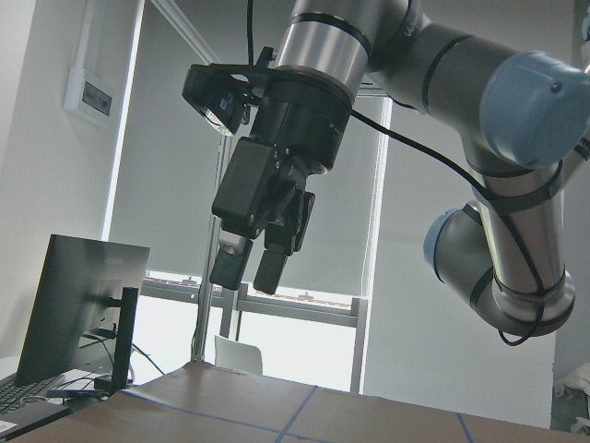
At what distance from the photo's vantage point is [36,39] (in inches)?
85.86

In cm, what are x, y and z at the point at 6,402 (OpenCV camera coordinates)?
(-73.6, 45.9, 108.6)

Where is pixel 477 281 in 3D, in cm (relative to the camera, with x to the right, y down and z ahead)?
(21.8, 6.9, 51.3)

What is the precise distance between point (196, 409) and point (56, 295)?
39.3 cm

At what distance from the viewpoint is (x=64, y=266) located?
35.66 inches

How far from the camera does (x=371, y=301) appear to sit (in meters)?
2.53

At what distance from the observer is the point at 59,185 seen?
7.937 feet

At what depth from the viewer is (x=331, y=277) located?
2.63 metres

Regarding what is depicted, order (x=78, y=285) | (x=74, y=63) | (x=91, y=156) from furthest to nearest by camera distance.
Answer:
1. (x=91, y=156)
2. (x=74, y=63)
3. (x=78, y=285)

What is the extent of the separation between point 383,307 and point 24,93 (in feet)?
7.33

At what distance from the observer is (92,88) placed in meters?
2.57

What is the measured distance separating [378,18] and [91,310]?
948 millimetres

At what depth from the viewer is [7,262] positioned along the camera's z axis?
83.85 inches

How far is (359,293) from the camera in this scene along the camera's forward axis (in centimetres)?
259.7

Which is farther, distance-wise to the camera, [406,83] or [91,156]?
[91,156]

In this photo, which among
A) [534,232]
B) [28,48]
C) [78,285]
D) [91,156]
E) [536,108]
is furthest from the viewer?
[91,156]

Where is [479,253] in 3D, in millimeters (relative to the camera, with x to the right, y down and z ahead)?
(223, 36, 517)

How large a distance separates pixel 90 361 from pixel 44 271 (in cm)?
30.2

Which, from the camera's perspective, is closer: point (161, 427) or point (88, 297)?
point (161, 427)

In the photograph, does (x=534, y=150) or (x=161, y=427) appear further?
(x=161, y=427)

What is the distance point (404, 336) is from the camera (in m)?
2.47

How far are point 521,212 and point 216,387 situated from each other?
97.0 cm

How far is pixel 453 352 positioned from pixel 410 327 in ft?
0.86
